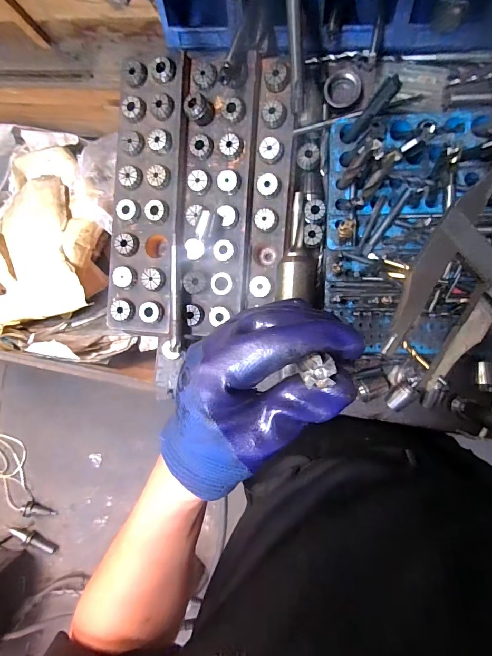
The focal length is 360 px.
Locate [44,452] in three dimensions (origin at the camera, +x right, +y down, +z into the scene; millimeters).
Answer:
(-843, 522, 1493)

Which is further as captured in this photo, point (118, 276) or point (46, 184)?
point (46, 184)

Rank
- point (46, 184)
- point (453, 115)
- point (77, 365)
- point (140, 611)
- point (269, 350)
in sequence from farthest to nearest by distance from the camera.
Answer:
point (46, 184) → point (77, 365) → point (453, 115) → point (140, 611) → point (269, 350)

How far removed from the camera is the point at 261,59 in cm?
47.3

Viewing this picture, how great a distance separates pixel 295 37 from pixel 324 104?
9.8 centimetres

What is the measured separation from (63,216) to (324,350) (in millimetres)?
796

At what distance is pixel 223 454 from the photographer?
8.12 inches

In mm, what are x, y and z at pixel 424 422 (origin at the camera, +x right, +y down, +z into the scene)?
(248, 132, 497)

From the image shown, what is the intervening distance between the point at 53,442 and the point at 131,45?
4.770 ft

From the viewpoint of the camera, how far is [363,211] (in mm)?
456

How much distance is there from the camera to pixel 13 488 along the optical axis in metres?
1.475

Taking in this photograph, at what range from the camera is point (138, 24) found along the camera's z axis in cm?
59.2

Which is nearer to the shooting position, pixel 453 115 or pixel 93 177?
pixel 453 115

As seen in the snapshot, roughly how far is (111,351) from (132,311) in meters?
0.343

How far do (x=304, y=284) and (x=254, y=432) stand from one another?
28.4 cm

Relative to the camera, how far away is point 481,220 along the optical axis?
42.8 cm

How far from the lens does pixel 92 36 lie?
0.630 m

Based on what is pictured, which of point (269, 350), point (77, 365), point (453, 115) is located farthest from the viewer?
point (77, 365)

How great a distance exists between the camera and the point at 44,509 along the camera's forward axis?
148.2 cm

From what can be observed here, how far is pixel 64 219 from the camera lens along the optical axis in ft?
2.614

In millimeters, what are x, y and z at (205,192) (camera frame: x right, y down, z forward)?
(-55, -184, 487)

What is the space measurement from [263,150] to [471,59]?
0.291 m
